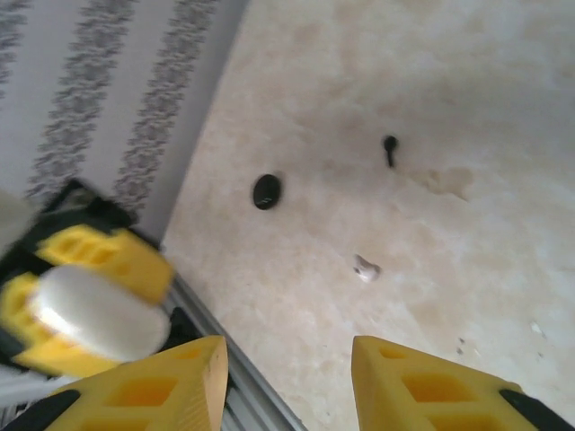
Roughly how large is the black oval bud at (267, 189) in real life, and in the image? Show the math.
Real size ≈ 4.9 cm
Opposite edges: (260, 209), (273, 175)
Size in pixels = sqrt((273 - 260)^2 + (209 - 175)^2) = 36 px
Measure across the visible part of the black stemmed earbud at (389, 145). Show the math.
Real size ≈ 2.7 cm
Opposite edges: (387, 162), (391, 135)
Size in pixels = sqrt((391 - 387)^2 + (162 - 135)^2) = 27 px
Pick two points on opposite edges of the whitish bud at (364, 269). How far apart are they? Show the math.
Real size ≈ 2.6 cm
Opposite edges: (354, 264), (378, 277)
Size in pixels = sqrt((378 - 354)^2 + (277 - 264)^2) = 27 px
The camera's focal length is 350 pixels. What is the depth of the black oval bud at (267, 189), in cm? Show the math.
Depth = focal length * real size / size in pixels = 350 * 4.9 / 36 = 47.6 cm
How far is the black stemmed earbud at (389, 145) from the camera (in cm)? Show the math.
Depth = focal length * real size / size in pixels = 350 * 2.7 / 27 = 35.0 cm
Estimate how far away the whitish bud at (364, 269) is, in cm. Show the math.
Depth = focal length * real size / size in pixels = 350 * 2.6 / 27 = 33.7 cm
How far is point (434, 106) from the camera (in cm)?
33.1
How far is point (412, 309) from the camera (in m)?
0.304
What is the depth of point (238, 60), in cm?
64.7
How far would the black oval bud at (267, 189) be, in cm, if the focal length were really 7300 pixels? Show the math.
Depth = focal length * real size / size in pixels = 7300 * 4.9 / 36 = 993.6 cm
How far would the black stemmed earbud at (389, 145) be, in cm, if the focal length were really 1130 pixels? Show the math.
Depth = focal length * real size / size in pixels = 1130 * 2.7 / 27 = 113.0 cm
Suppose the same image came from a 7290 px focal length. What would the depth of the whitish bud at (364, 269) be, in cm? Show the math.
Depth = focal length * real size / size in pixels = 7290 * 2.6 / 27 = 702.0 cm
